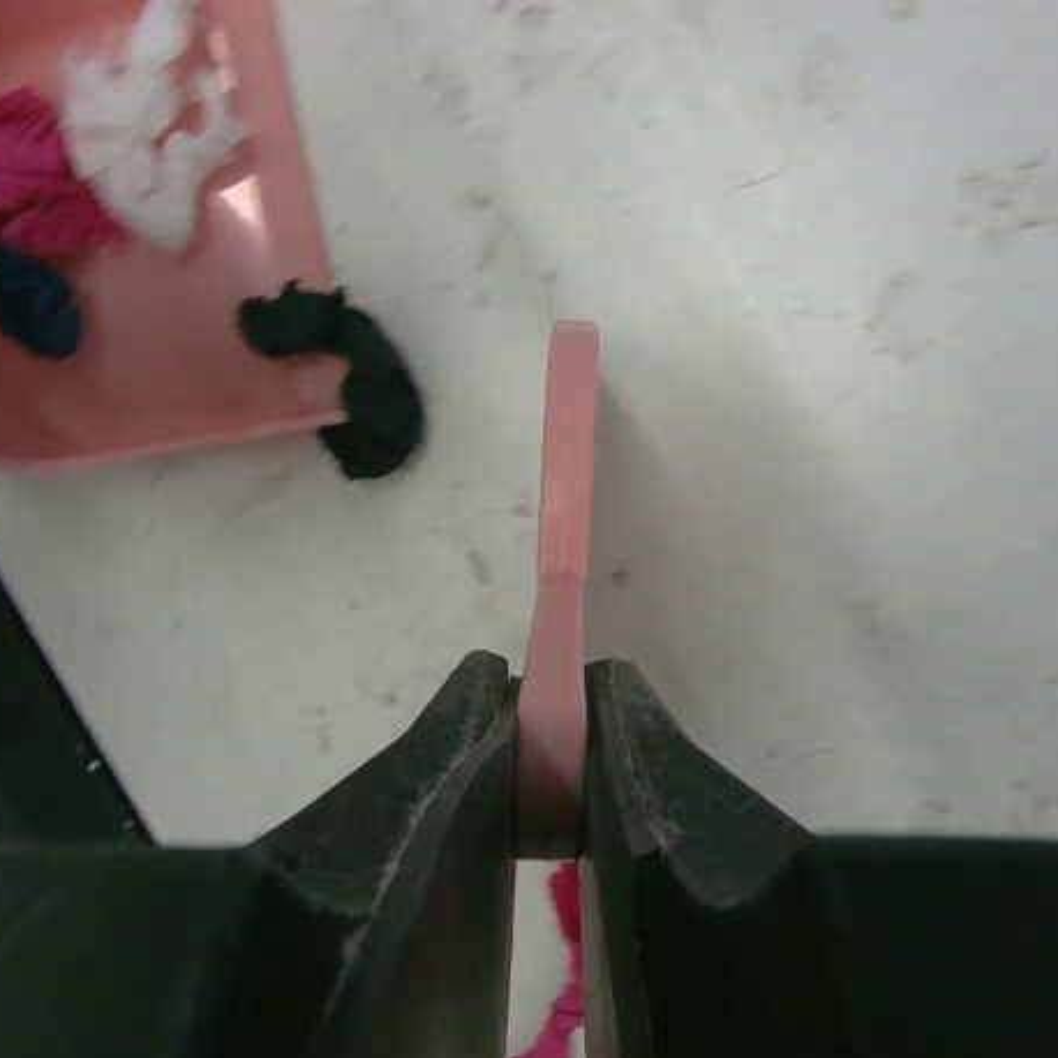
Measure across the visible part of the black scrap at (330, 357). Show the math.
Actual size ≈ 6.5 cm
Edge pixels: (282, 291), (407, 461)
Size in pixels = √((407 - 282)² + (461 - 291)²) = 211 px
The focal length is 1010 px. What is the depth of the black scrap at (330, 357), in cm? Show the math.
Depth = focal length · actual size / size in pixels = 1010 · 6.5 / 211 = 31.1 cm
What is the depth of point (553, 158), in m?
0.301
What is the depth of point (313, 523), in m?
0.330
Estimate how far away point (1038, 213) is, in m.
0.277
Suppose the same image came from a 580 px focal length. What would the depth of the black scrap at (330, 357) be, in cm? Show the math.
Depth = focal length · actual size / size in pixels = 580 · 6.5 / 211 = 17.9 cm
